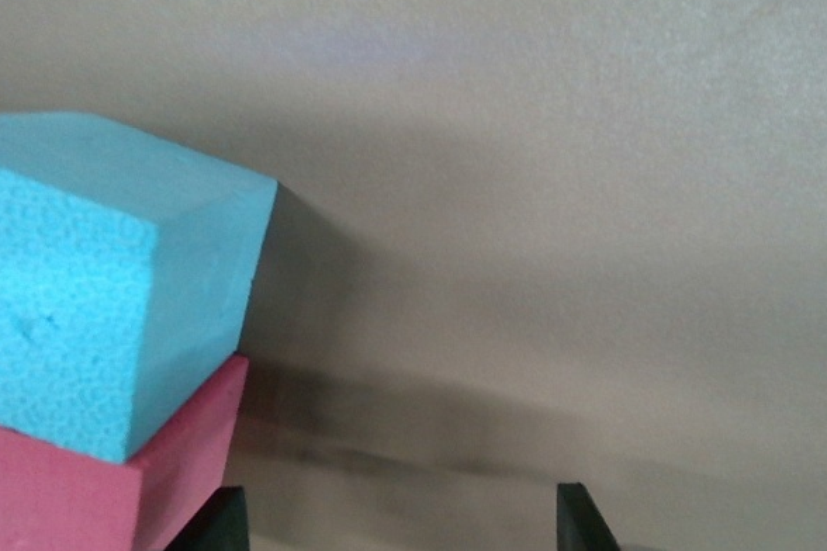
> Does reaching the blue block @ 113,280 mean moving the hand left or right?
The side of the gripper that the blue block @ 113,280 is on is the left.
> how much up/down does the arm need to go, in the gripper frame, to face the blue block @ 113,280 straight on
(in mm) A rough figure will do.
The up/down offset of the blue block @ 113,280 from the tool axis, in the end effector's frame, is 69 mm up.
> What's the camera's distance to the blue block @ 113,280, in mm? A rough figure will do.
The estimated depth of the blue block @ 113,280 from the camera is 103 mm.
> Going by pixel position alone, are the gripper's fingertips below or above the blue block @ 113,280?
In the photo, the gripper's fingertips are below the blue block @ 113,280.
